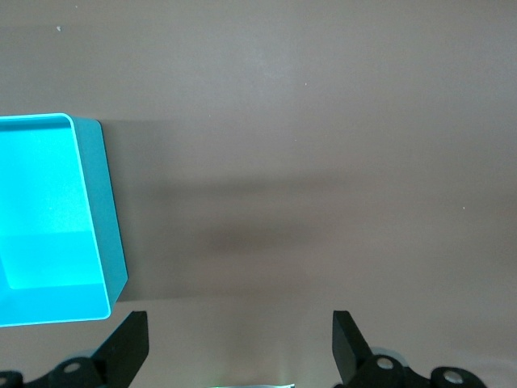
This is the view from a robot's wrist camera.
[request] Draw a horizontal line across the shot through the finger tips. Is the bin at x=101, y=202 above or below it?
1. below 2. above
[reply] 2
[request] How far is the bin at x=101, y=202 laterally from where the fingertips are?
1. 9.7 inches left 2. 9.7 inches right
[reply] 1
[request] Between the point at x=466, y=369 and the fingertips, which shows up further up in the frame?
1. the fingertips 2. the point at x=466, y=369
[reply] 1
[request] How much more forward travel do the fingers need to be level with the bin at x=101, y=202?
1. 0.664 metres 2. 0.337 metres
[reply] 2
